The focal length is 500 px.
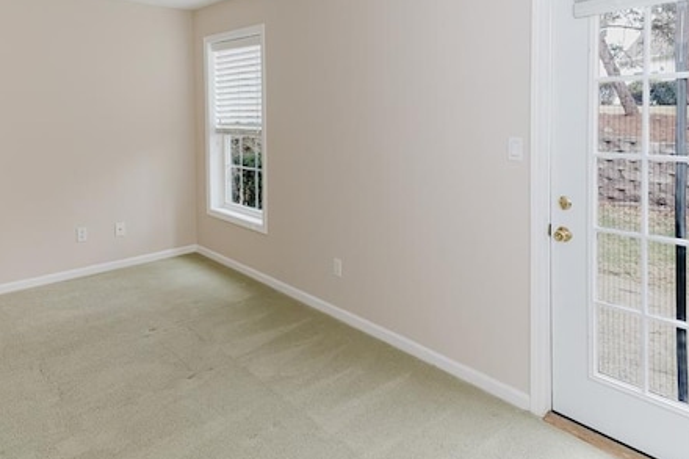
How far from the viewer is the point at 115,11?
434 cm

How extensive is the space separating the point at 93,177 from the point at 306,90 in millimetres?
2238

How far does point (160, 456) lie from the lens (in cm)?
220

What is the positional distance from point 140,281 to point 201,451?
254 cm

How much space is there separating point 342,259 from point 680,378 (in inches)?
80.2

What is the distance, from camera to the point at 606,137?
87.5 inches

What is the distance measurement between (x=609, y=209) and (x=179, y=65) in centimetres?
417

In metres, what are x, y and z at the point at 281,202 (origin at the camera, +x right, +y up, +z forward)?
(-0.53, 0.23, 4.12)

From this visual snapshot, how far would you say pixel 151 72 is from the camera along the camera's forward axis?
470cm

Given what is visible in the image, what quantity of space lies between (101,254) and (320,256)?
227cm

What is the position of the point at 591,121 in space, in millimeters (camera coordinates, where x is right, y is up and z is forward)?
(1090, 484, 2242)

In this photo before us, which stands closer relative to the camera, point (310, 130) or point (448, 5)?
point (448, 5)

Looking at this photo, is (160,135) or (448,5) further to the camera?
(160,135)

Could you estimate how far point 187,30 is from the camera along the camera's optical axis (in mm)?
4884

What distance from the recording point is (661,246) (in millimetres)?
2149

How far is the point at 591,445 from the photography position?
234 centimetres

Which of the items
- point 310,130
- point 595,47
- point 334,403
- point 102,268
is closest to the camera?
point 595,47

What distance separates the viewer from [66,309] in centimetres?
380

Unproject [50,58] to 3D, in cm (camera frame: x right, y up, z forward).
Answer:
(-248, 144, 404)

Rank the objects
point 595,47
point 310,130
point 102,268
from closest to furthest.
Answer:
point 595,47
point 310,130
point 102,268

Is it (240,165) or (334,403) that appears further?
(240,165)

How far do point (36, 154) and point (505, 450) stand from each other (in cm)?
408

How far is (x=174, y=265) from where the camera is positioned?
193 inches
